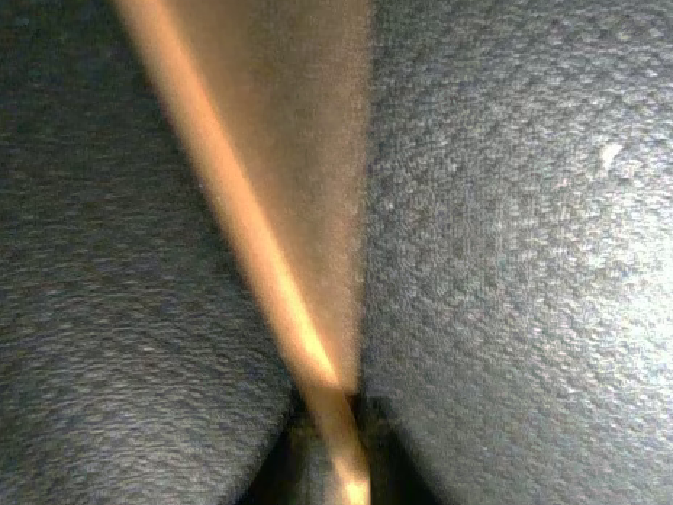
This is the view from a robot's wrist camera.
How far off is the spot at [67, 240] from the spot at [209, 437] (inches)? I get 1.9 inches.
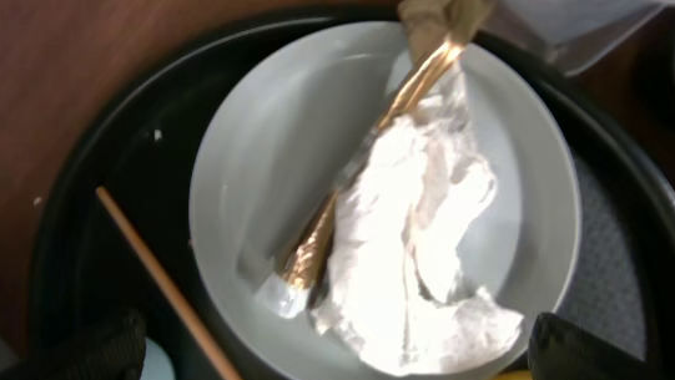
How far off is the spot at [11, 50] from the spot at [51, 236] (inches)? I get 4.8 inches.
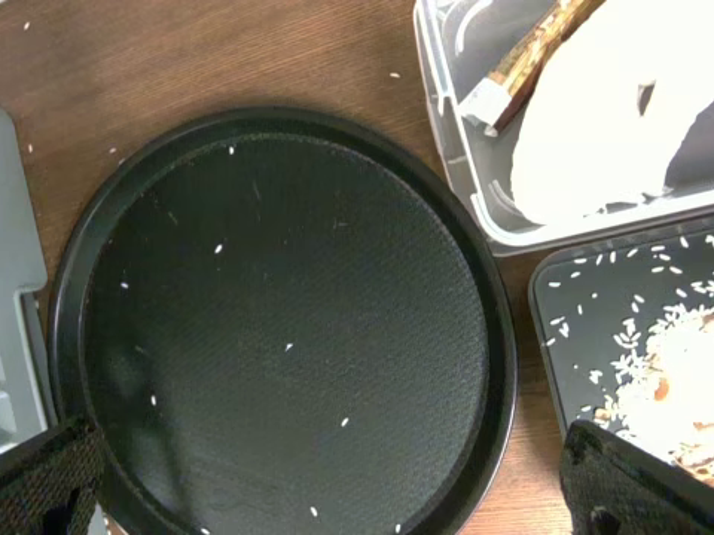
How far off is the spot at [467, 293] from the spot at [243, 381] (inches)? I get 7.1 inches.
